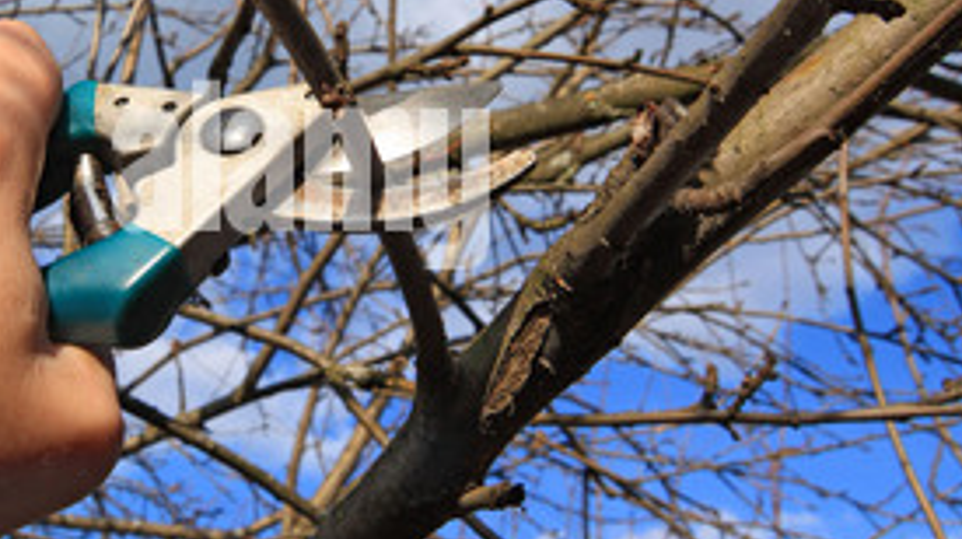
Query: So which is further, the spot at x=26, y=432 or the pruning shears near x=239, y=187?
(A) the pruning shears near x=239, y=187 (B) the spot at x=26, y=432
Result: (A) the pruning shears near x=239, y=187
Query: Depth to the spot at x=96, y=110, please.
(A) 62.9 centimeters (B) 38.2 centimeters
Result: (B) 38.2 centimeters
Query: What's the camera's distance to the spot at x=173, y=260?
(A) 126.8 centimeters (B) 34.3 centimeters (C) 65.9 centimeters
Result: (B) 34.3 centimeters
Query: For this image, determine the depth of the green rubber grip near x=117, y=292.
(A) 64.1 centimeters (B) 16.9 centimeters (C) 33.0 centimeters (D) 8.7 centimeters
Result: (C) 33.0 centimeters
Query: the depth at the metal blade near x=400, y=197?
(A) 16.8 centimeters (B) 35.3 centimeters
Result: (B) 35.3 centimeters
